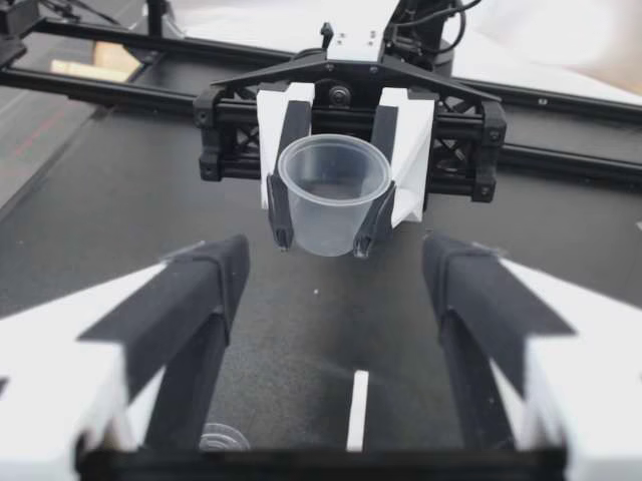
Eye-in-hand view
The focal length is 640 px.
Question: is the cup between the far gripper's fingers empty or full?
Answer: the cup looks empty.

Question: Please tell me the depth of the spot seen at <223, 437> as seen from the camera. In millimetres, please. Format: JSON
Answer: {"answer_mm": 381}

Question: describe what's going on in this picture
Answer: a robot gripper across a dark table is holding a small clear plastic cup, while the blurry fingers of the near gripper are open in the foreground, with a white strip and a clear round piece of plastic on the table.

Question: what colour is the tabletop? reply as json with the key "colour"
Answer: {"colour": "dark grey"}

